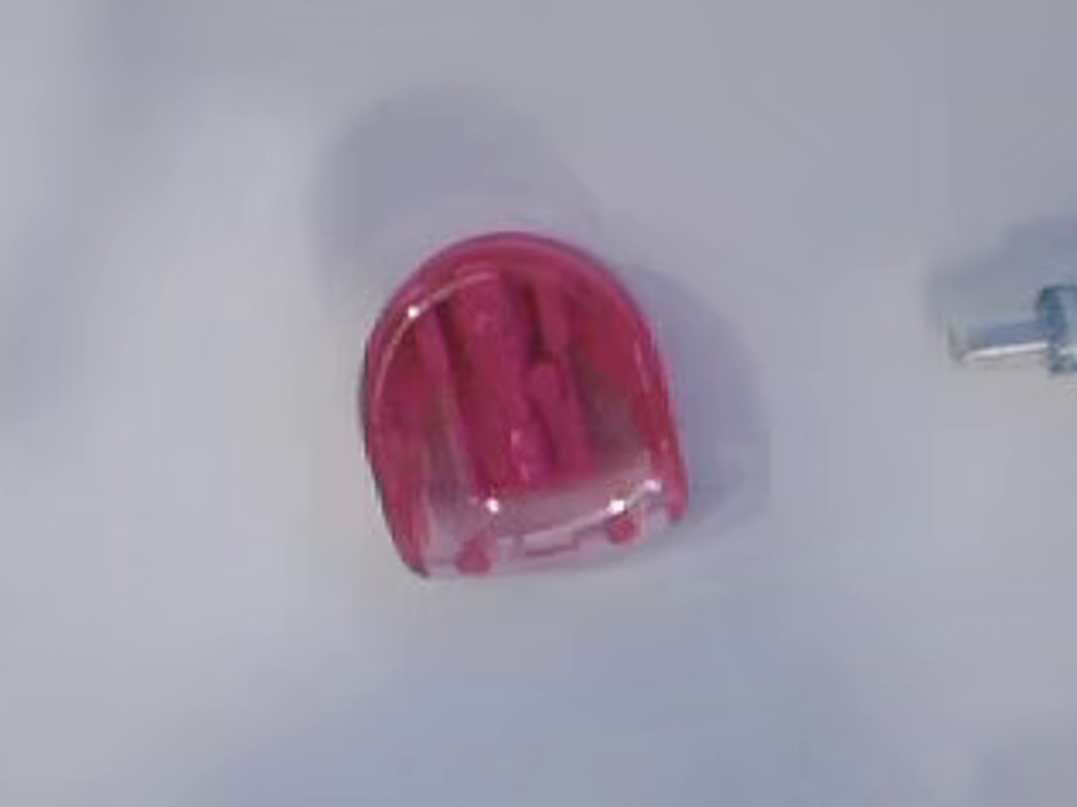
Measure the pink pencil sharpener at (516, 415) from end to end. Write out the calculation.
Real size ≈ 3.9 cm
Edges: (479, 241), (548, 564)
Size in the image = sqrt((548 - 479)^2 + (564 - 241)^2) = 330 px
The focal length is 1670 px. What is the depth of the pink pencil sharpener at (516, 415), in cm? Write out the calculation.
Distance = focal length * real size / size in the image = 1670 * 3.9 / 330 = 19.7 cm
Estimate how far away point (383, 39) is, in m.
0.200
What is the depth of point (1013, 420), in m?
0.215
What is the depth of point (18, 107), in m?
0.201
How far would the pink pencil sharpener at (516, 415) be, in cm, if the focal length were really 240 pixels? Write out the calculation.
Distance = focal length * real size / size in the image = 240 * 3.9 / 330 = 2.8 cm
